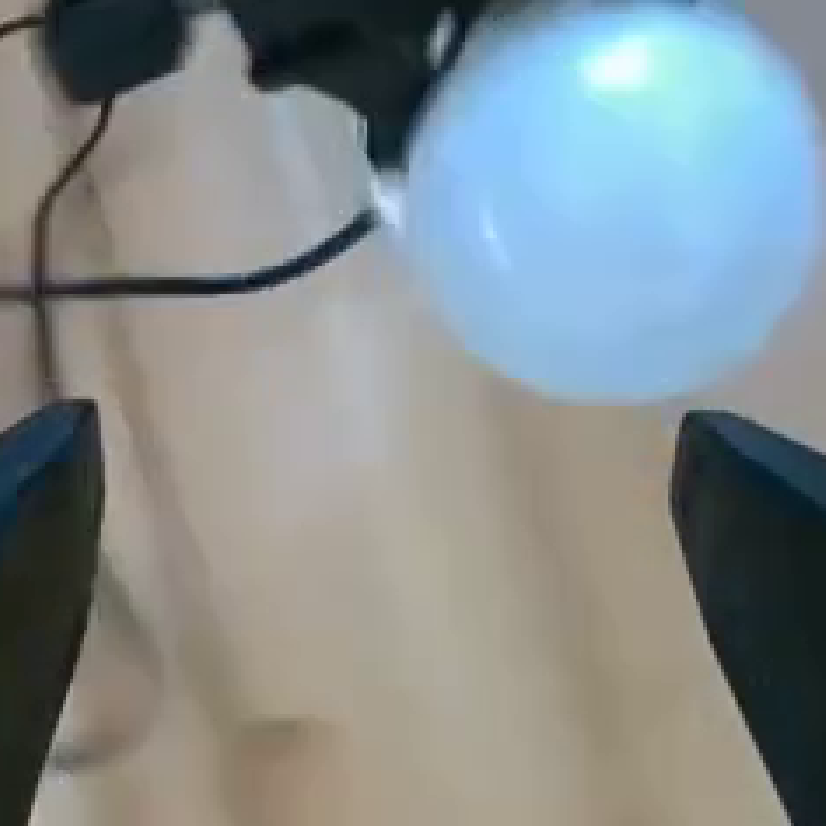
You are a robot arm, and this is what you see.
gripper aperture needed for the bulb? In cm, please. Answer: around 5.8 centimetres
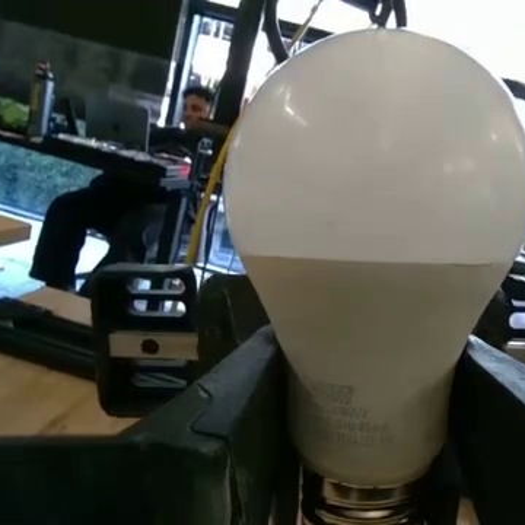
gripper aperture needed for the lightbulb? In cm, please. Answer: around 4.7 centimetres
